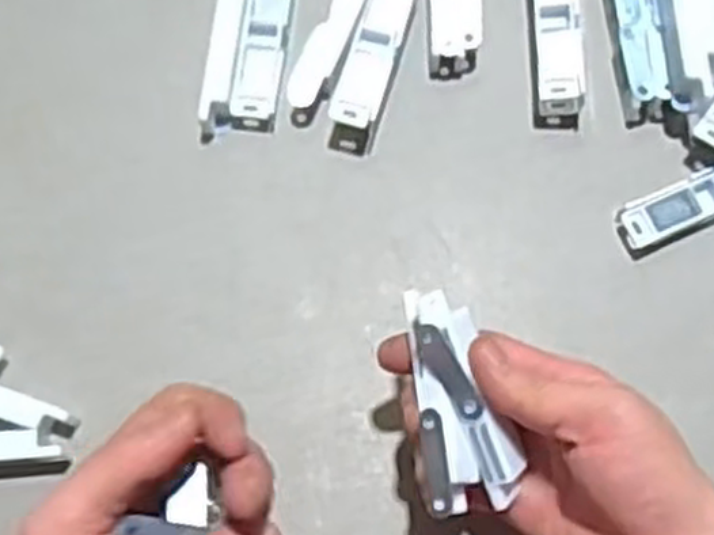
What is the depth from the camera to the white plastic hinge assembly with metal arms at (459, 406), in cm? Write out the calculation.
Edge pixels: (433, 290), (467, 511)
Real span across the view ~ 9.4 cm
Span in the image = sqrt((467 - 433)**2 + (511 - 290)**2) = 224 px
Focal length ~ 1050 px
Distance = focal length * real span / span in the image = 1050 * 9.4 / 224 = 44.1 cm
